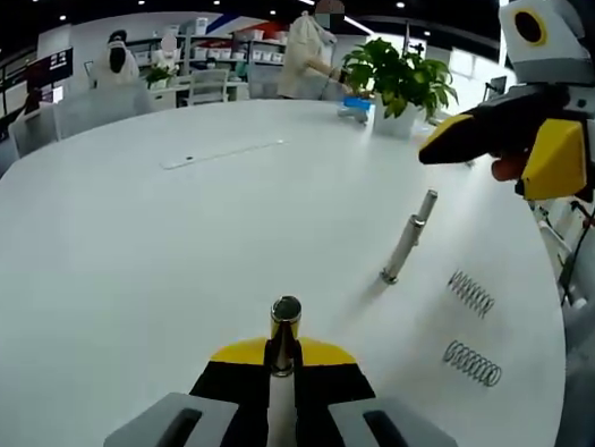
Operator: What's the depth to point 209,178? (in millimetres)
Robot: Around 295 mm.
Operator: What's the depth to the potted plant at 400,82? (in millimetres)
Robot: Around 588 mm.
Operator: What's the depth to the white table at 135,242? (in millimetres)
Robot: Around 181 mm.
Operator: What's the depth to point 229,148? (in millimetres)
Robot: Around 399 mm.
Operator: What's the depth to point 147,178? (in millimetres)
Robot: Around 281 mm.
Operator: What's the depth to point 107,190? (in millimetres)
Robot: Around 247 mm.
